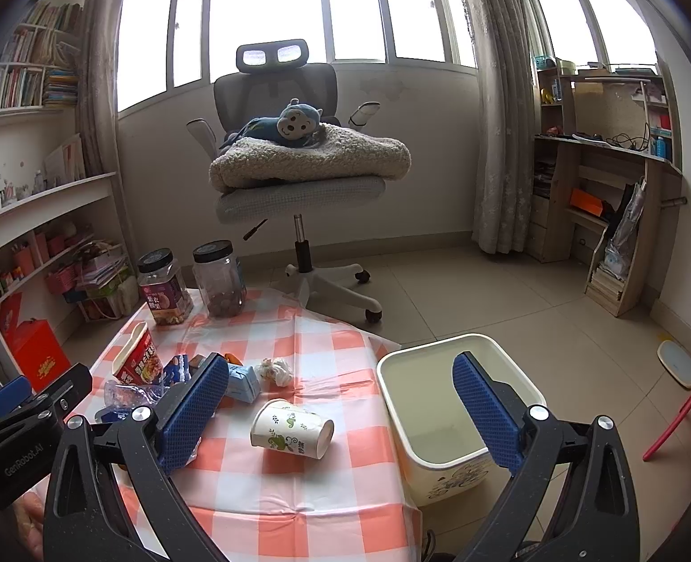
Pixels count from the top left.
Between point x=464, y=460 and point x=277, y=72, the nearer to the camera turns out to be point x=464, y=460.
Point x=440, y=316 lies at roughly 38.5 inches from the camera.
Of the two, point x=360, y=382 and point x=272, y=254, the one nearest the camera is point x=360, y=382.
Point x=255, y=497 has a depth from the camera of 9.2 inches.
The distance between the lens and point x=396, y=198 is 56.7 inches.
